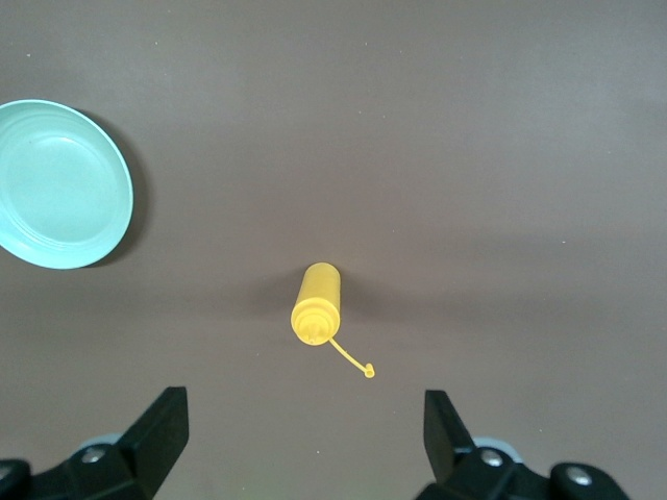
Need to know how much deeper the point at 595,447 is than the point at 515,16. Report lengths in millimeters. Just the number.
=> 147
Please tell me the depth of the point at 452,263 as seen from the camera. Report lengths in millimeters. Just the number.
=> 514
How far is the point at 426,433 from where the picture was taken? Report lengths in millimeters. Just the number.
=> 143
Which is further into the scene, the point at 236,322 or the point at 560,88?
=> point at 236,322
What's the range from the camera to the point at 270,73? Report lengths in millimeters. Just the number.
=> 459
what's the real distance the point at 560,88 to the point at 270,73
Report lengths in millimeters. Just the number.
=> 333
